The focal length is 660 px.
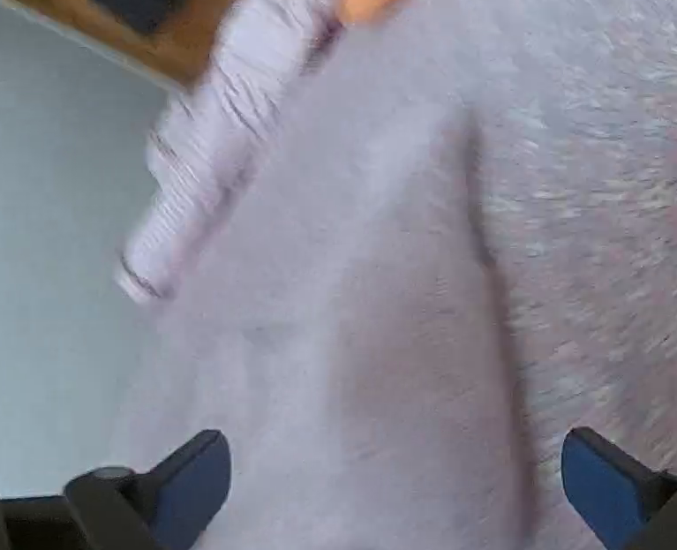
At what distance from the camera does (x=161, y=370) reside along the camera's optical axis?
94.2 cm

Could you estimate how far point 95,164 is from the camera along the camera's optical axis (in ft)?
9.190

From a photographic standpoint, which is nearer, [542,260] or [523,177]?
[542,260]

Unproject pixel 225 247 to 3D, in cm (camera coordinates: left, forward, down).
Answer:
(15.3, 88.5, -3.7)

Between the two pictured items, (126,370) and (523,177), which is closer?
(523,177)

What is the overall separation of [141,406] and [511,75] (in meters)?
0.801

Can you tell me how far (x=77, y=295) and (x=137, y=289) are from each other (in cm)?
144.4

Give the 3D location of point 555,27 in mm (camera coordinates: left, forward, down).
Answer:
(-116, 328, -136)

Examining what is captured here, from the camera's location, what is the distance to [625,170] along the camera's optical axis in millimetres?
224

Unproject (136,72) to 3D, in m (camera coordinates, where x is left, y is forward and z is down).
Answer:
(1.112, 3.361, -1.095)

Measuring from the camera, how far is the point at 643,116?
22.6 cm

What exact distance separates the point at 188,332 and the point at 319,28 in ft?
1.502

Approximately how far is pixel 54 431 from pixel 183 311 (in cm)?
133.1

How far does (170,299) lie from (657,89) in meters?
0.969

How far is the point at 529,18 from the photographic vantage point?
0.367 metres

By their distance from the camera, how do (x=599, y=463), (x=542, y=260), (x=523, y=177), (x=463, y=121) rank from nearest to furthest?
(x=599, y=463)
(x=542, y=260)
(x=523, y=177)
(x=463, y=121)

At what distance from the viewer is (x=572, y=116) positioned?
0.274m

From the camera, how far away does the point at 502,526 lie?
0.200 meters

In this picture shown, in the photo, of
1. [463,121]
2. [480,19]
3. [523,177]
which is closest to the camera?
[523,177]

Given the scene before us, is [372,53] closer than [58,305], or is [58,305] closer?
[372,53]

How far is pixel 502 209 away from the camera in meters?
0.296

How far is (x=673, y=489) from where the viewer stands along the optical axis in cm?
8.8

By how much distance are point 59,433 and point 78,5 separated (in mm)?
2344
